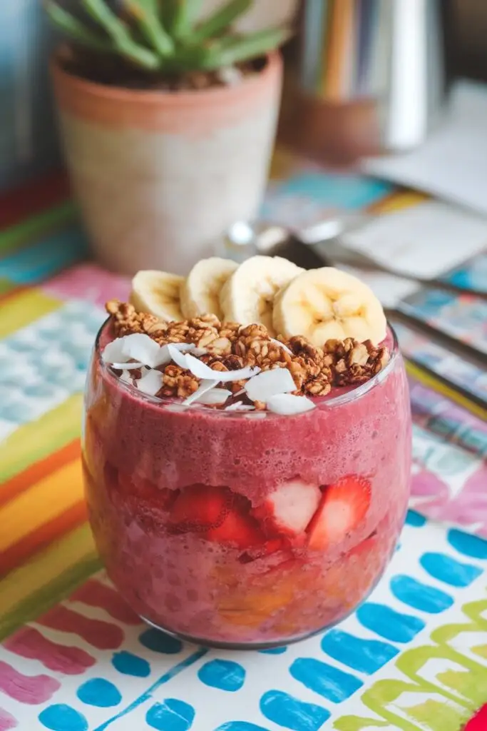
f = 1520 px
Depth estimate for the pink smoothie, please. Give it in mm.
414
Order the smoothie bowl and the terracotta pot by distance to the camera: which is closest?
smoothie bowl
Ignore everything else; how wide is the smoothie bowl (mm)?
92
To pick up the terracotta pot, how wide is it across (mm)?
93
Ignore everything else; how wide is the pink smoothie (mm)?
90
Okay, and how long is the banana slice at column 329, row 308 (mm)?
33
From the image, estimate how long the sliced strawberry at column 339, row 512 really is. Give it in mm.
25
